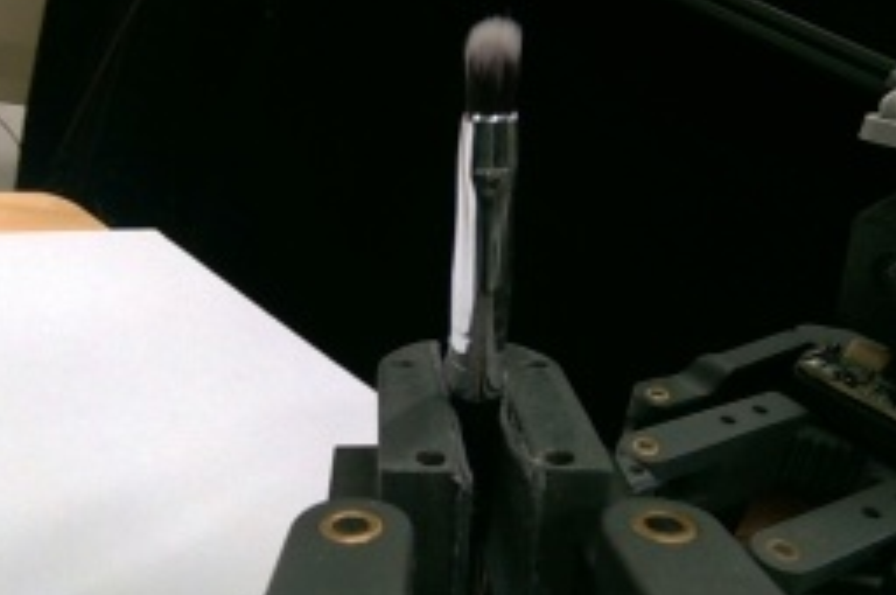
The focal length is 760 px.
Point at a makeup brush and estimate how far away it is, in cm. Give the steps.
Position in the image: (495, 40)
Edges: (473, 401), (496, 20)
Apparent size = sqrt((496 - 473)^2 + (401 - 20)^2) = 382 px
True size ≈ 4.4 cm
Distance = focal length * true size / apparent size = 760 * 4.4 / 382 = 8.8 cm
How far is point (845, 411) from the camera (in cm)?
16.7
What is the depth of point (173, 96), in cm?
140.9
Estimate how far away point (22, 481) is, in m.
0.307
